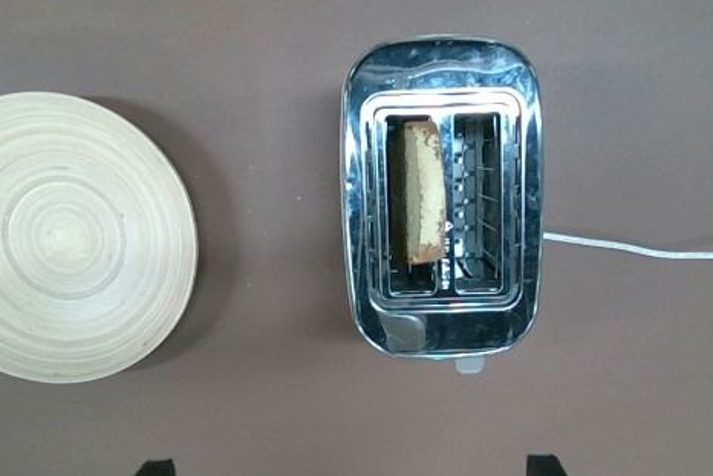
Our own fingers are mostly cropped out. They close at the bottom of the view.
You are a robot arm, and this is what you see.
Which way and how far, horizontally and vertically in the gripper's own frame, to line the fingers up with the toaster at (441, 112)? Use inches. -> 2.0 in right, 5.2 in up
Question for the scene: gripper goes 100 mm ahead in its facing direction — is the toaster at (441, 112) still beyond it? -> yes
